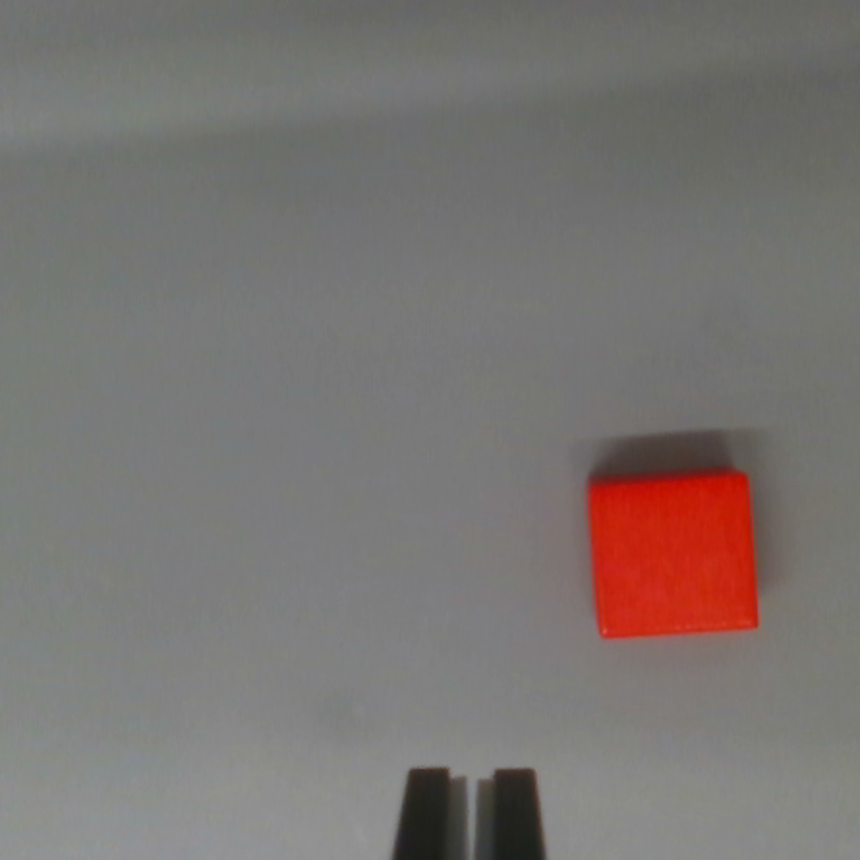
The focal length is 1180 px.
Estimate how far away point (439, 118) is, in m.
0.346
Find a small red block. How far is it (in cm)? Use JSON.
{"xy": [671, 536], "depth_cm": 33.2}
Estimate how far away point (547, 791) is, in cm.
35.7
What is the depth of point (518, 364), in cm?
35.0
